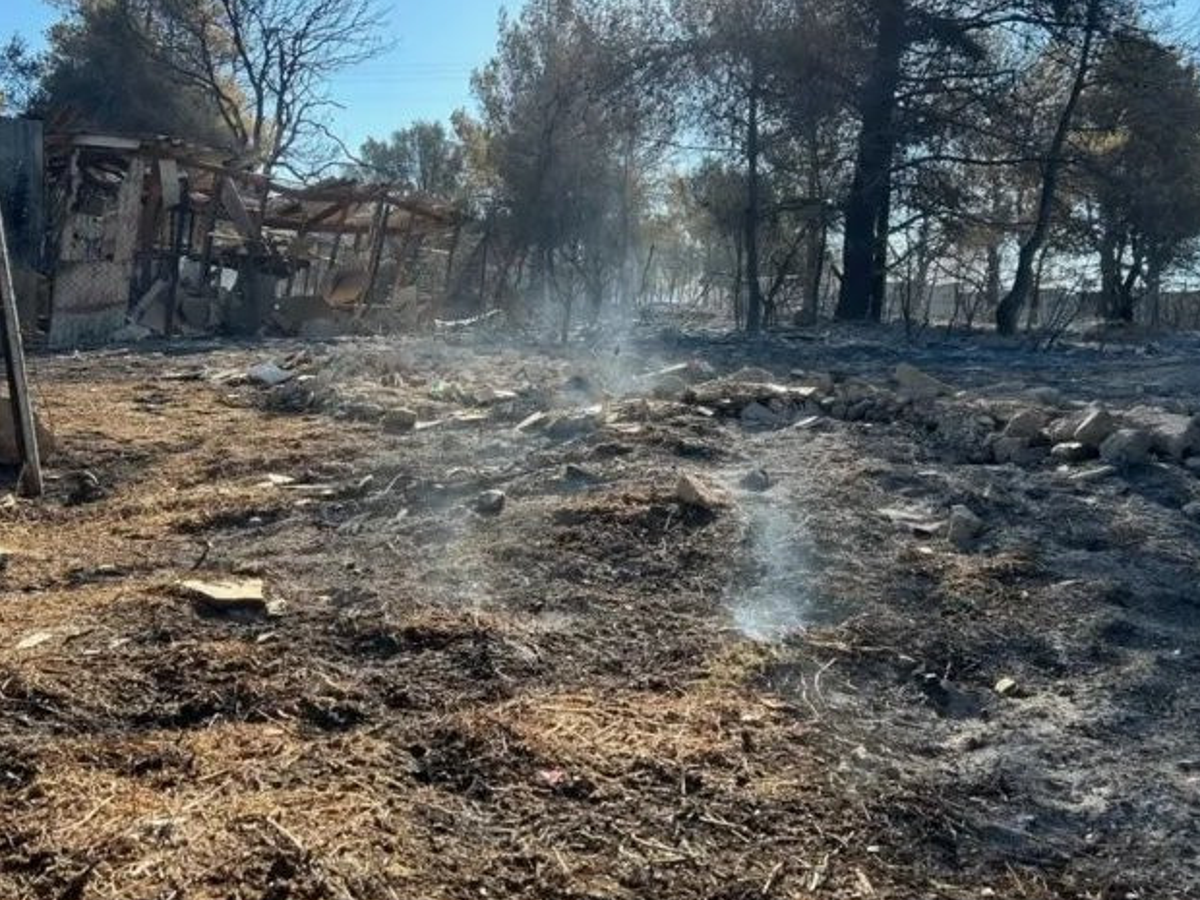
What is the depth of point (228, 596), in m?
3.852
